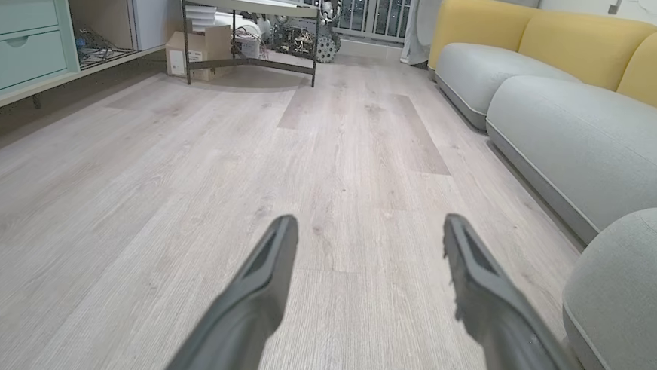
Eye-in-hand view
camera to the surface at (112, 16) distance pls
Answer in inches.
About 70.8 in.

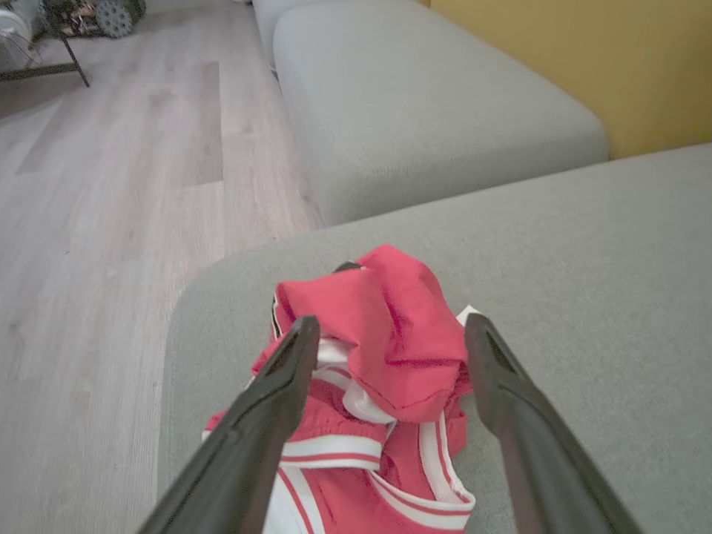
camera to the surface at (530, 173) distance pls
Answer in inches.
About 26.3 in.

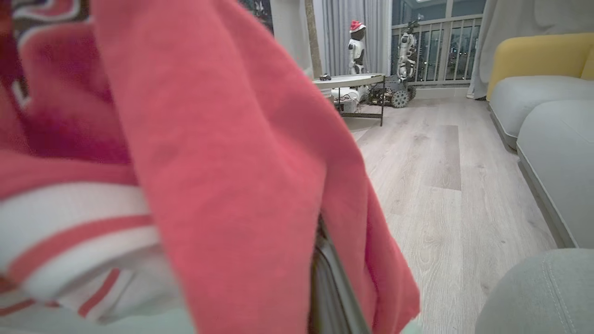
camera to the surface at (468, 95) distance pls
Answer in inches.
About 112.9 in.

